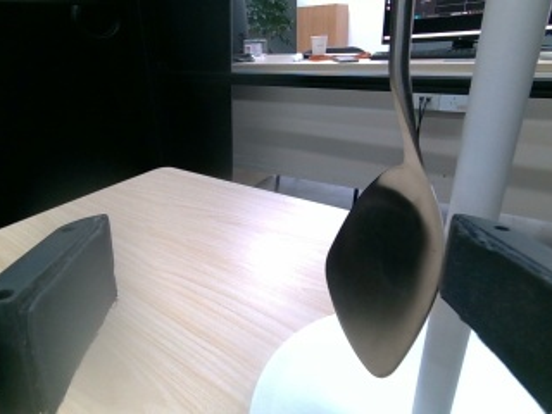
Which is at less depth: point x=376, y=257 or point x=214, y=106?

point x=376, y=257

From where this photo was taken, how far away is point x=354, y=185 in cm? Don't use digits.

one hundred fifty-five centimetres

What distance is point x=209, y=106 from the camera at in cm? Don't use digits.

one hundred thirty-five centimetres

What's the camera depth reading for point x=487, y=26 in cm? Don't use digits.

fourteen centimetres

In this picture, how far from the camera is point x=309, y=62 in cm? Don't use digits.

one hundred forty-two centimetres

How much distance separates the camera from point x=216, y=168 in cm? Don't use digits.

one hundred forty-four centimetres

